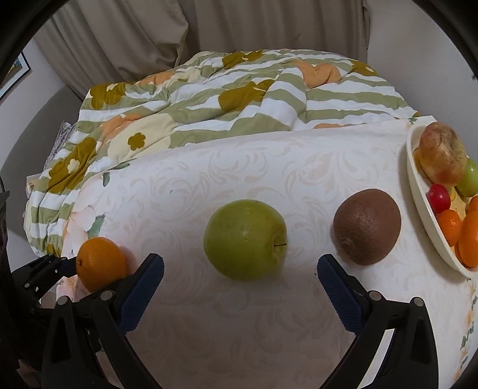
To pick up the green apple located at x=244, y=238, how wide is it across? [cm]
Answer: 5.3 centimetres
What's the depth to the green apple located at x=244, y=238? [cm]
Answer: 9.9 centimetres
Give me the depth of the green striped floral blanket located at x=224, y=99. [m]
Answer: 0.514 metres
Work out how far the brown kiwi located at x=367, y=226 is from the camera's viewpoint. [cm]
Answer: 9.7 centimetres
